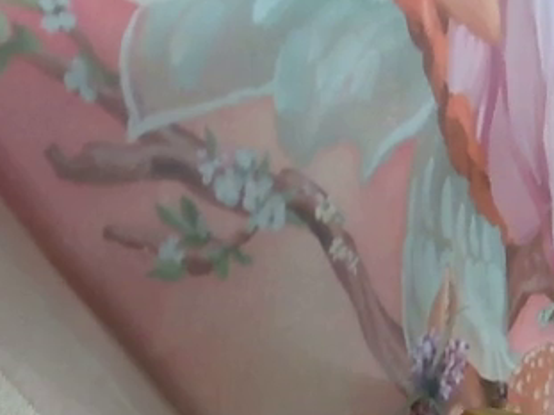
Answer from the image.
Report the depth value at the point at (x=125, y=111). Roughly is fine. Reply in plain English.
=> Somewhere near 6 centimeters.
For the log: distance between the point at (x=403, y=175) and the point at (x=175, y=305)? Roughly is fine. Reply in plain English.
=> 4 centimeters
What's the camera's distance to the point at (x=207, y=22)? Roughly is fine. Reply in plain English.
=> Its depth is about 7 centimeters.
How far back from the lens is the point at (x=342, y=93)? Roughly is fine. Reply in plain English.
=> The depth is 9 centimeters.
Please compute the straight-line distance between the point at (x=125, y=111) and the point at (x=162, y=309). Roughly is fine. Reply in plain English.
=> I'd say 2 centimeters.
